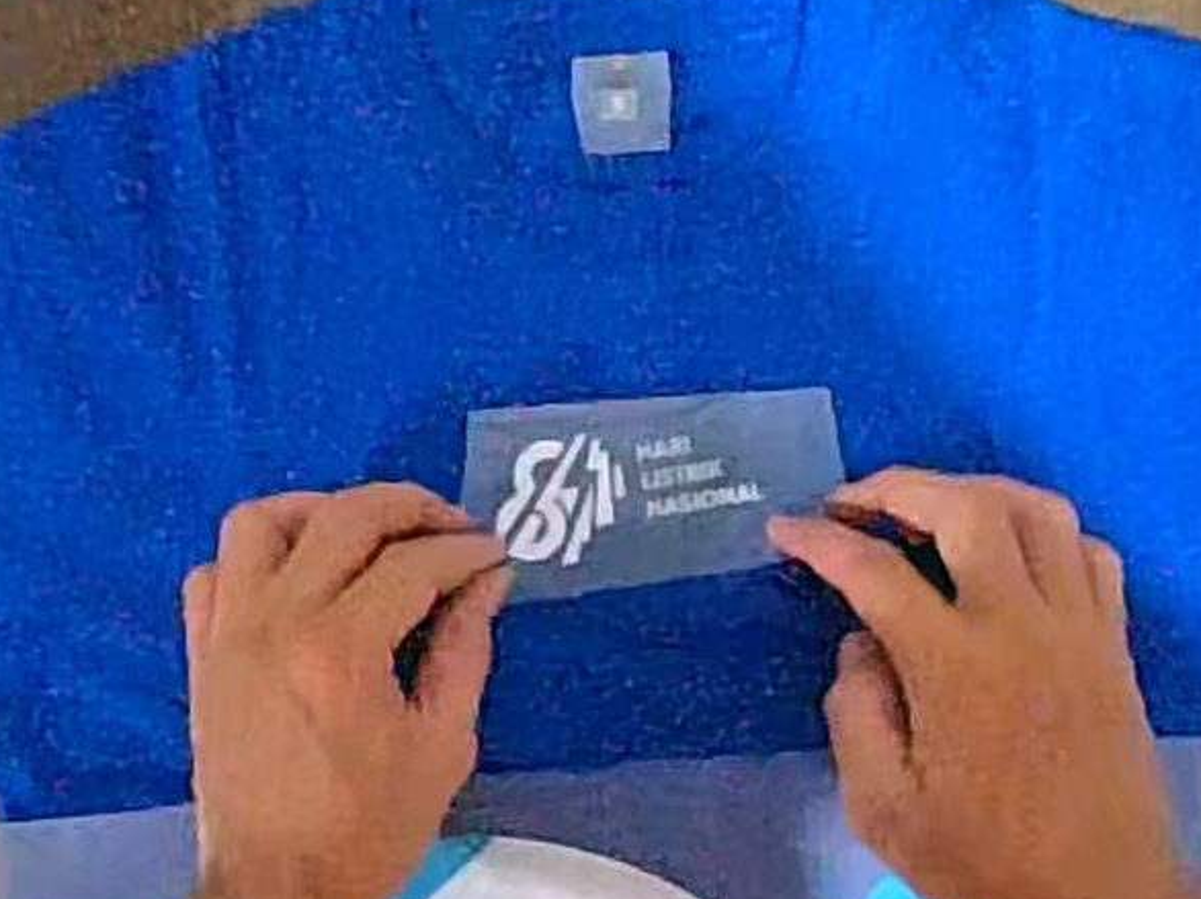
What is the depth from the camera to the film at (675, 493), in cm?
50.4
